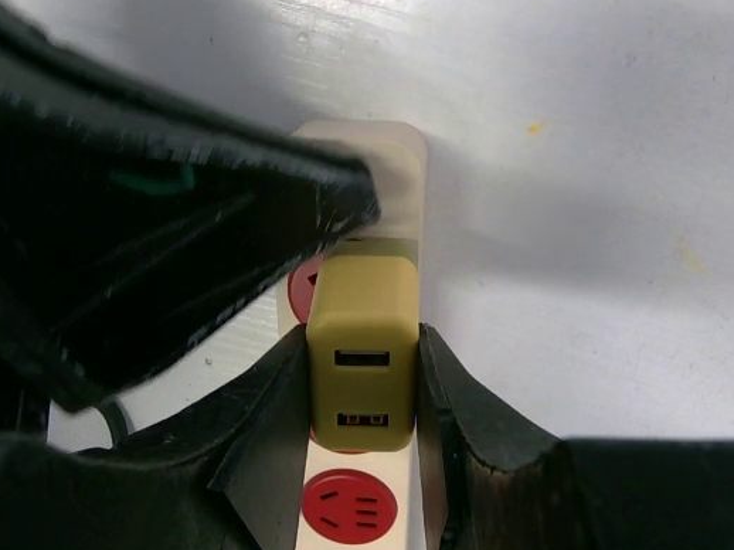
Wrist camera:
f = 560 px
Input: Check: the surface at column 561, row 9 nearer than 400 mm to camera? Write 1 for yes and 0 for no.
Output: 1
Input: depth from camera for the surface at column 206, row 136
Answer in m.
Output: 0.109
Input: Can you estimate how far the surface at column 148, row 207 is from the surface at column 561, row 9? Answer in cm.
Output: 11.9
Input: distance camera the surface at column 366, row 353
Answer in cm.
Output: 13.3
